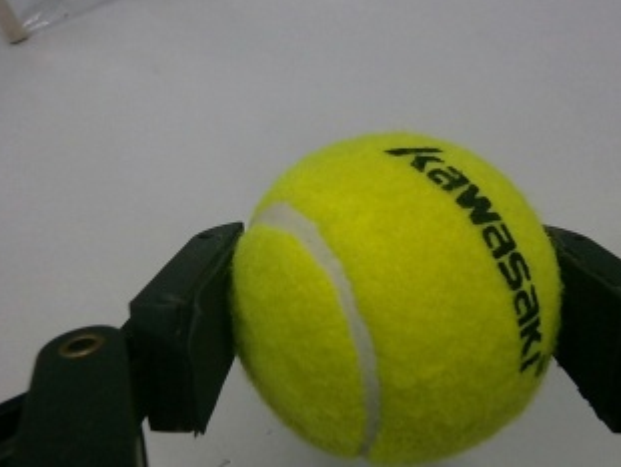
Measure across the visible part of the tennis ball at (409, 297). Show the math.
Actual size ≈ 5.0 cm
Opposite edges: (233, 297), (559, 297)
Size in the image = 559 - 233 = 326 px
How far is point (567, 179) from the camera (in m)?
0.210
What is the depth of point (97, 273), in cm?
18.5
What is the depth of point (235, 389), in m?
0.163
